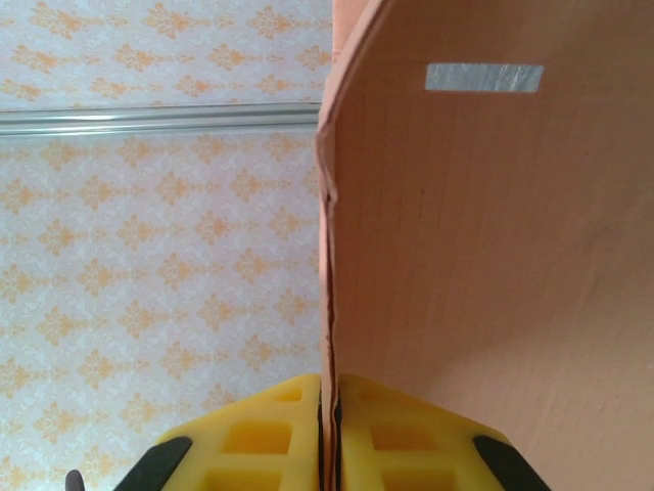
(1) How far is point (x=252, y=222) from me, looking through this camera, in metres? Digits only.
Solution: 0.686
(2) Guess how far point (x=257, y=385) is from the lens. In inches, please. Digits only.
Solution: 25.2
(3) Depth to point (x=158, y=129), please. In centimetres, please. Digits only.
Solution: 68.1
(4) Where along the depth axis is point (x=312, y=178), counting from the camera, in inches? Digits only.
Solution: 28.1
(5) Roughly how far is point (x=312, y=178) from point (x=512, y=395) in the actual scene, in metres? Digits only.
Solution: 0.621
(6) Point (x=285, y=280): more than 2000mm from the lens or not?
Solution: No.
